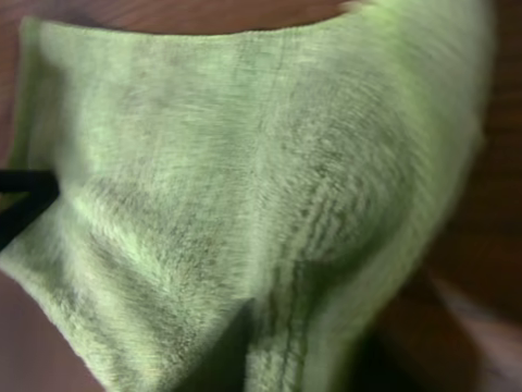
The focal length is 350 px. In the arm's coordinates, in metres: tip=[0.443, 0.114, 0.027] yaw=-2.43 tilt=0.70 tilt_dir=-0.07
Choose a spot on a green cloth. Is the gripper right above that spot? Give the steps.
Green cloth: pixel (257, 152)
Spot straight below the gripper: (333, 300)
Gap right in the picture: about -0.034 m
Gap up in the picture: about 0.053 m
Picture right, in the arm's axes = (cos(yaw), sin(yaw)) = (cos(-2.43), sin(-2.43)) = (-0.757, -0.653)
Picture up, in the arm's axes = (-sin(yaw), cos(yaw)) = (0.653, -0.757)
Move = gap right * picture right + gap up * picture up = -0.034 * (-0.757, -0.653) + 0.053 * (0.653, -0.757) = (0.060, -0.018) m
Goal = tip + move = (0.443, 0.114) + (0.060, -0.018) = (0.503, 0.096) m
Distance to move = sqrt(0.060^2 + (-0.018)^2) = 0.063 m
Lined up (within 0.02 m)? 0.063 >= 0.02, so no
